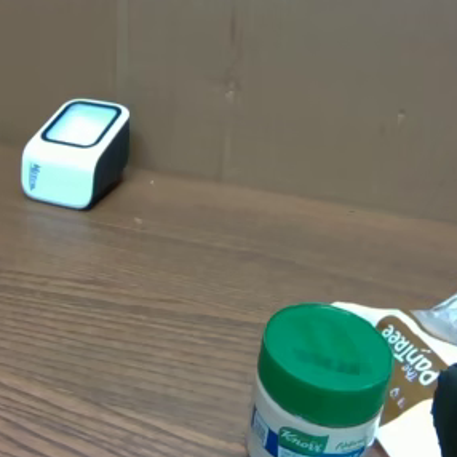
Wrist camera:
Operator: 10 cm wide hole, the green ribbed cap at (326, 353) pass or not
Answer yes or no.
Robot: Yes.
